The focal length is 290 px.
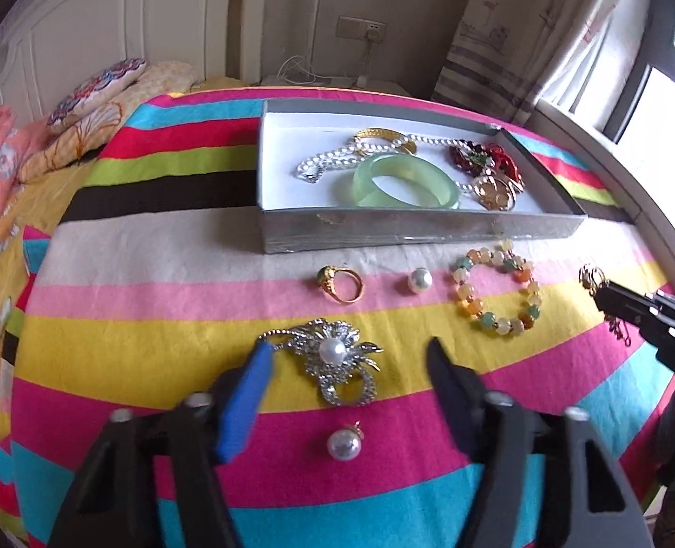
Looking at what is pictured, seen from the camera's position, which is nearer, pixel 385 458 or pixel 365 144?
pixel 385 458

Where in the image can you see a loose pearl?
[420,280]

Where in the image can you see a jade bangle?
(406, 185)

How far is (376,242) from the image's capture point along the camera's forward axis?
166 millimetres

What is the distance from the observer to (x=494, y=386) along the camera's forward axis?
125 millimetres

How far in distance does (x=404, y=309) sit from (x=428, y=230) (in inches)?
2.04

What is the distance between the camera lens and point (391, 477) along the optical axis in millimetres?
97

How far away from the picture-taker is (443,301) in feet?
0.51

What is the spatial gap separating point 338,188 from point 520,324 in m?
0.15

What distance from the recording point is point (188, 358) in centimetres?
11.8

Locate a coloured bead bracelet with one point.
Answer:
(497,292)

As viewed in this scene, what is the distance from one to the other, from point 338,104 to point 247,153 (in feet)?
0.34

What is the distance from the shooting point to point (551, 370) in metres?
0.13

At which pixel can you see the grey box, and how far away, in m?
(397, 236), 0.166 m

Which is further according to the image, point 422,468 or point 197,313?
point 197,313

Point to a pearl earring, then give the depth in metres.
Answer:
[344, 444], 0.097 metres

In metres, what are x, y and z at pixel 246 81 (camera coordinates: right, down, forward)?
(-0.324, -0.665, 0.796)

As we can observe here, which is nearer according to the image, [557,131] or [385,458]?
[385,458]

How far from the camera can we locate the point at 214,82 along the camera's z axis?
2.375 ft

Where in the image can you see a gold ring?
(341, 282)

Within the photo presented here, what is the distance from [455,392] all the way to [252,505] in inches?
3.60

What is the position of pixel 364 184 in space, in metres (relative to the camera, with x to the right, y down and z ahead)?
(0.017, -0.058, 0.178)

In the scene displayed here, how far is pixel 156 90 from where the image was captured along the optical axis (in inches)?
21.71
